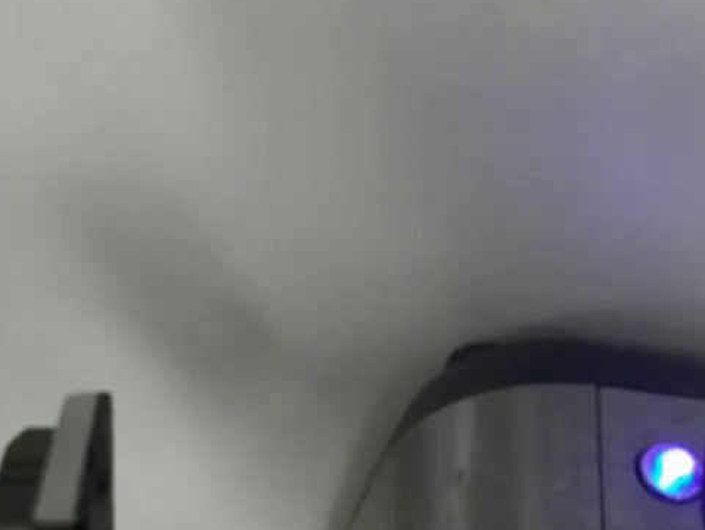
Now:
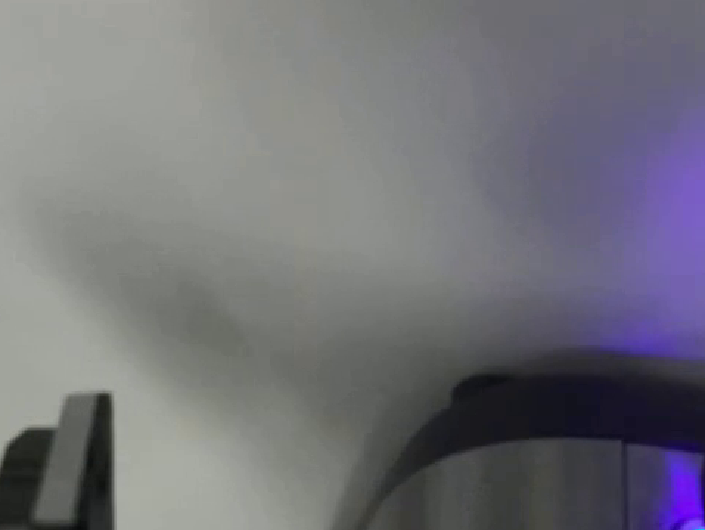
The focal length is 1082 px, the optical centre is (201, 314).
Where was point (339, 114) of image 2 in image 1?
[351, 103]
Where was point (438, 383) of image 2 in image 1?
[432, 352]
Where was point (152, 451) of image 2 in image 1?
[173, 429]
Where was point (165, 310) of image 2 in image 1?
[193, 288]
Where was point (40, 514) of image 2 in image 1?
on the gripper
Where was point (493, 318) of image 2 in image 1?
[479, 289]
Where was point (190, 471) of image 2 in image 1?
[207, 449]
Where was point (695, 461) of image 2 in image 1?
[651, 391]
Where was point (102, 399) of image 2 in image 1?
on the gripper
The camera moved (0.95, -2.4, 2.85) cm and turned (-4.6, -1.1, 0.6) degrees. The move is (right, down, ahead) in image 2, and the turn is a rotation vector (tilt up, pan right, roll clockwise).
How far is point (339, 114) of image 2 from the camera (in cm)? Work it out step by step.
Match in image 1: (351, 103)
Lens distortion: small
With the camera's turn undone = (351, 103) rotated by (4.6, 1.1, -0.6) degrees = (373, 9)
Shift in y = 9 - 114 = -105 px
Pixels from centre = 9 - 314 = -305 px
Depth = (focal length · move down - pixels from centre · move ahead) / shift = (1082 · (-2.4) - (-305) · 2.85) / (-105) = (-2596.8 - (-869.25)) / (-105) = -1727.55 / (-105) = 16.5 cm
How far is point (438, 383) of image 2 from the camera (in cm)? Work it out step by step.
Match in image 1: (432, 352)
Lens distortion: small
With the camera's turn undone = (432, 352) rotated by (4.6, 1.1, -0.6) degrees = (454, 263)
Shift in y = 263 - 383 = -120 px
Pixels from centre = 263 - 314 = -51 px
Depth = (focal length · move down - pixels from centre · move ahead) / shift = (1082 · (-2.4) - (-51) · 2.85) / (-120) = (-2596.8 - (-145.35)) / (-120) = -2451.45 / (-120) = 20.4 cm
